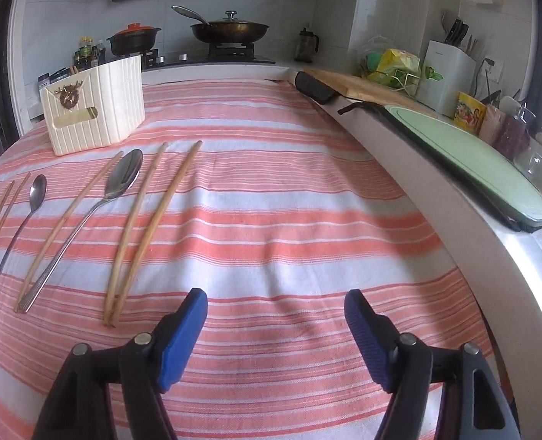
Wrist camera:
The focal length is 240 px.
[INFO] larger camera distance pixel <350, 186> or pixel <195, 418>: pixel <350, 186>
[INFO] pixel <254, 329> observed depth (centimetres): 13
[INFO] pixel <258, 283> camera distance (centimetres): 15
